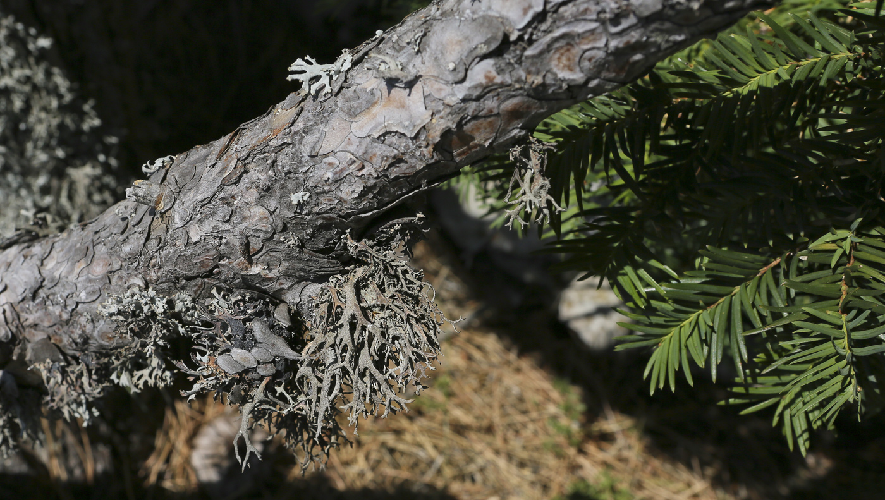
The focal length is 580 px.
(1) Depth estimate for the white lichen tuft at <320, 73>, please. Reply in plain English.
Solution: In camera coordinates, the white lichen tuft at <320, 73> has a depth of 22.9 centimeters.
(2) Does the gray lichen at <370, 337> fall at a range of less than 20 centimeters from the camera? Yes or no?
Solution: No.
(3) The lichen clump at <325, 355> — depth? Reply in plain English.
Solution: Measured from the camera, the lichen clump at <325, 355> is 24.5 centimeters away.
